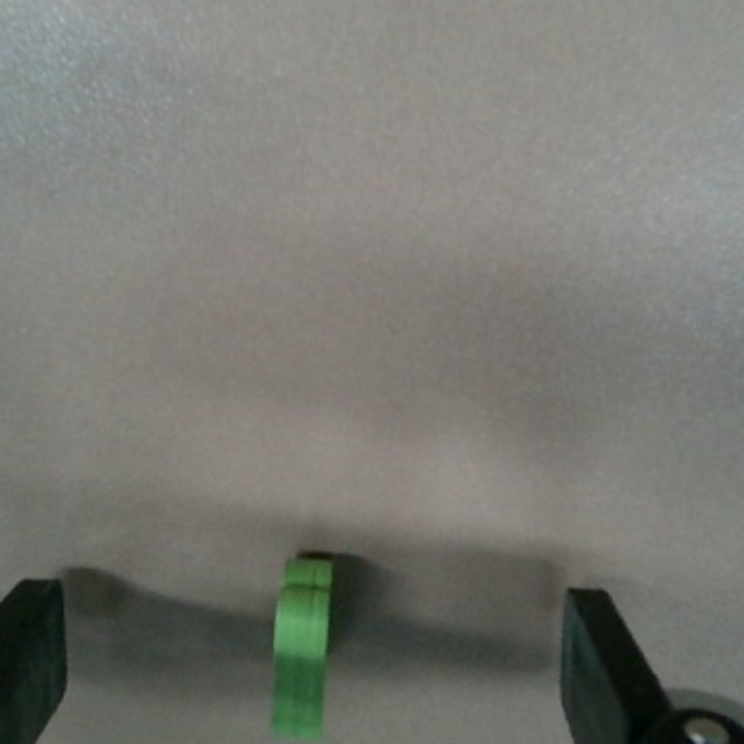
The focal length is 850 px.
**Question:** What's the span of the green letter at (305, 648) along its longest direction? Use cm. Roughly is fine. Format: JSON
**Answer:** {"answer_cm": 3}

